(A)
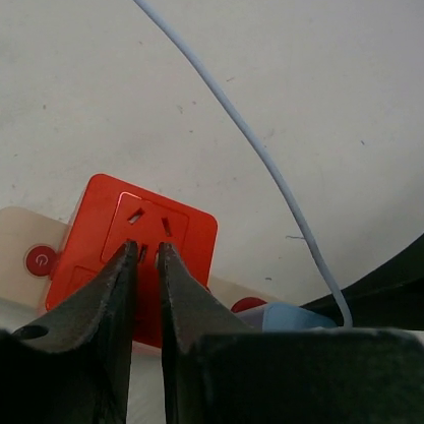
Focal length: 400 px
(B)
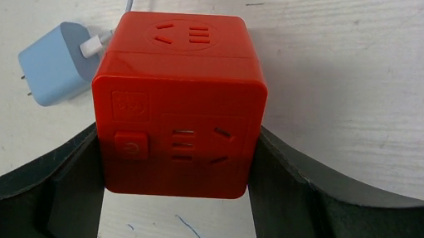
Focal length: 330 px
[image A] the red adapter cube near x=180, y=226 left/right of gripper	Right
